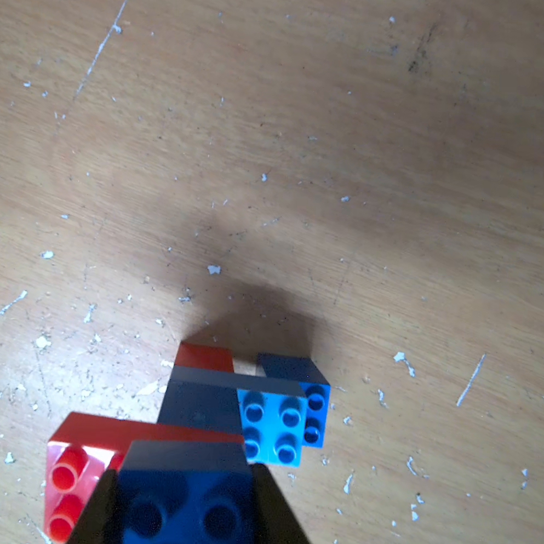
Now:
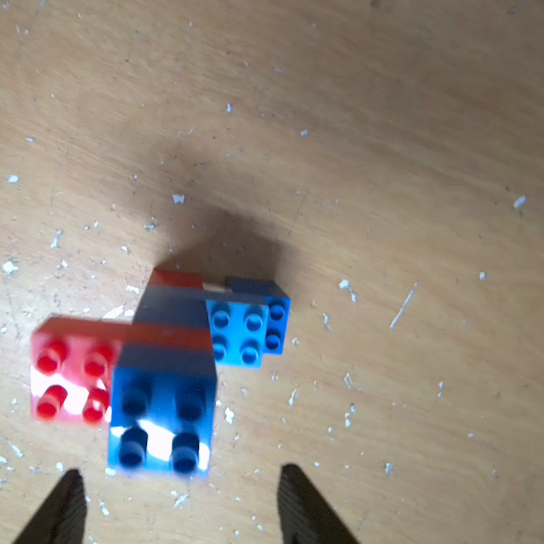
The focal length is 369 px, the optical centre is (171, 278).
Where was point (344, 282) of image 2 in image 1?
[399, 355]
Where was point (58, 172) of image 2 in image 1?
[92, 246]
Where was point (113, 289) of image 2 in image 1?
[147, 364]
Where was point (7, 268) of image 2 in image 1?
[40, 343]
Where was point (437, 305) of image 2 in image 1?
[511, 380]
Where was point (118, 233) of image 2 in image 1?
[152, 306]
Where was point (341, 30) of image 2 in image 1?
[378, 97]
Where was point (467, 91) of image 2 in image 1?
[523, 148]
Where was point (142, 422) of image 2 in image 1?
moved
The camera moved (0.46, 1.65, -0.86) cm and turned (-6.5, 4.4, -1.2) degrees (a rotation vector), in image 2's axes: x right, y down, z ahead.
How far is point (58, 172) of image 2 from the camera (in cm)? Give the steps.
Match in image 1: (92, 246)
Lens distortion: small, but non-square pixels can throw off triangulation
Depth ≈ 22.6 cm
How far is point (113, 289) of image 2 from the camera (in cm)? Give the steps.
Match in image 1: (147, 364)
Lens distortion: small, but non-square pixels can throw off triangulation
Depth ≈ 24.1 cm
